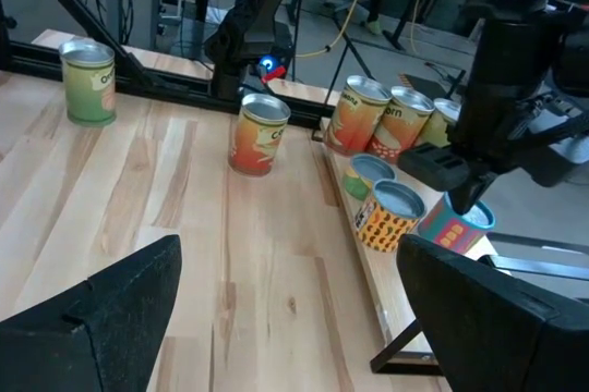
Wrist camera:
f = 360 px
1. If this image were shown on a transparent display and viewed from its back, is the blue-rimmed can located at [455, 230] to the left or right of the silver-lidded can located at [86, 54]? Return JSON.
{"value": "left"}
2. A card covers exactly one half of the image, left or right. Which half must it be if the silver-lidded can located at [86, 54] is showing? Return JSON.
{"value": "right"}
3. Reading the photo row by row from the top, which of the silver-lidded can located at [86, 54] or the blue-rimmed can located at [455, 230] would you reach first? Return JSON.
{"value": "the silver-lidded can"}
